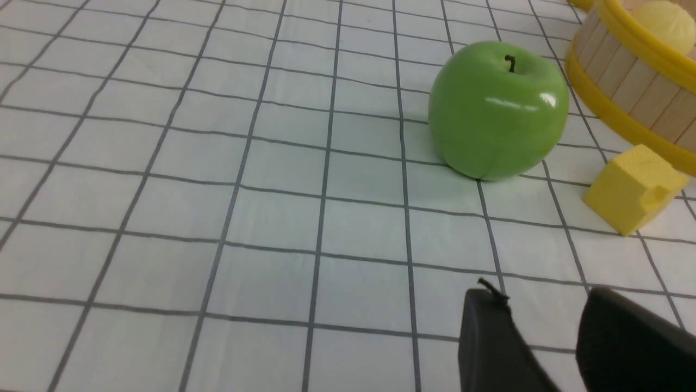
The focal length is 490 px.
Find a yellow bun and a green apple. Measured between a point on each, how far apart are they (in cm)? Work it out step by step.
Yellow bun: pixel (658, 19), depth: about 37.9 cm
Green apple: pixel (498, 94), depth: about 26.2 cm
Offset in the image plane: about 17.9 cm
Depth offset = 37.9 - 26.2 = 11.7 cm
Straight-line distance = sqrt(offset in the image plane^2 + depth offset^2) = sqrt(17.9^2 + 11.7^2) = 21.4 cm
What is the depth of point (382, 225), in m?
0.273
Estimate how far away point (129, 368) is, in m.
0.201
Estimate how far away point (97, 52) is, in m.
0.333
